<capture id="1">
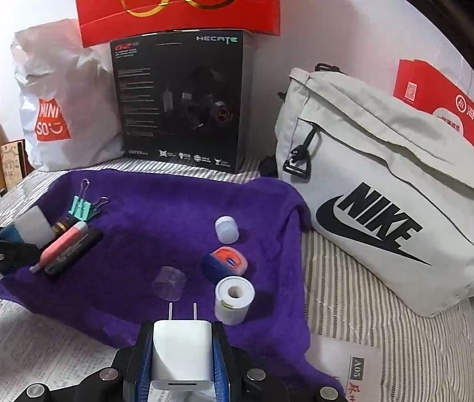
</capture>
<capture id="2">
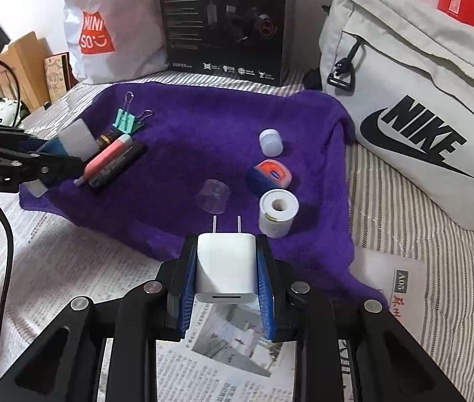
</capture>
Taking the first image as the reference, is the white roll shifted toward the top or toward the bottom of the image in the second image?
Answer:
Toward the top.
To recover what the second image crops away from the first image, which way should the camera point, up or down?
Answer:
Up.
